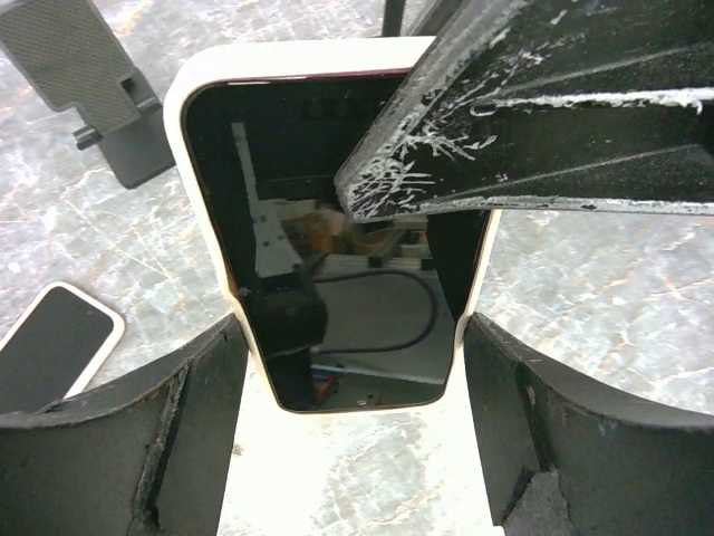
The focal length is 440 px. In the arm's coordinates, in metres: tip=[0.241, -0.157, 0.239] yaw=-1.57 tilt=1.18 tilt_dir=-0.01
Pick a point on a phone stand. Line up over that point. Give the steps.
Phone stand: at (60, 44)
Going straight down, the gripper lands at: (358, 324)
Error right in the picture: about -0.209 m
Error up in the picture: about 0.217 m
Picture right, in the arm's axes = (cos(yaw), sin(yaw)) = (cos(-1.57), sin(-1.57)) = (0.001, -1.000)
Picture up, in the arm's axes = (-sin(yaw), cos(yaw)) = (1.000, 0.001)
Move = error right * picture right + error up * picture up = -0.209 * (0.001, -1.000) + 0.217 * (1.000, 0.001) = (0.217, 0.209) m
New position = tip + move = (0.241, -0.157) + (0.217, 0.209) = (0.458, 0.052) m
Length of the move = sqrt(0.217^2 + 0.209^2) = 0.301 m
Lined up to begin with (within 0.02 m)? 0.301 >= 0.02, so no
